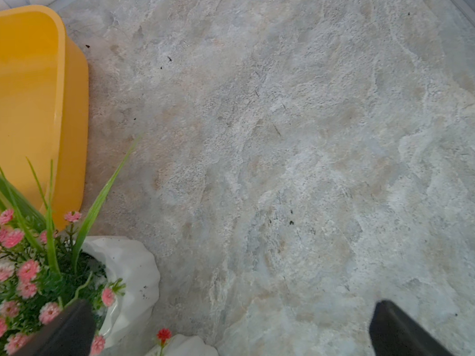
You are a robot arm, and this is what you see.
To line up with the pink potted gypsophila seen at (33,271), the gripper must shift left.
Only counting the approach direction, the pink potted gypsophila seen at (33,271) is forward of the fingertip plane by 6.1 centimeters.
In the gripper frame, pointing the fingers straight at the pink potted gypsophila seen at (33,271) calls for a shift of 11.9 centimeters to the left and 4.9 centimeters down.
